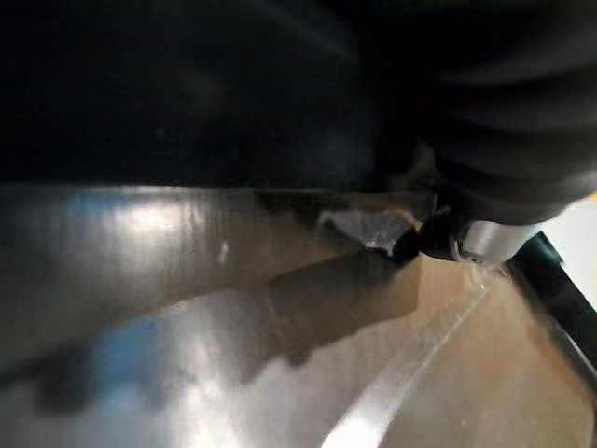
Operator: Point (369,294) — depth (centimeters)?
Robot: About 11.8 cm from the camera.
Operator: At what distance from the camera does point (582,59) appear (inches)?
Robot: Point (582,59) sits about 1.1 in away.
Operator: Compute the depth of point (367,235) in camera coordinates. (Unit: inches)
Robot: Estimated at 4.7 in.
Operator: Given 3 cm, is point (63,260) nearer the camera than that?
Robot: No.
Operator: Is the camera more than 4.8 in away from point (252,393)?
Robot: No.
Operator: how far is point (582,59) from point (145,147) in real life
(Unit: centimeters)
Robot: It comes to 8.2 cm.
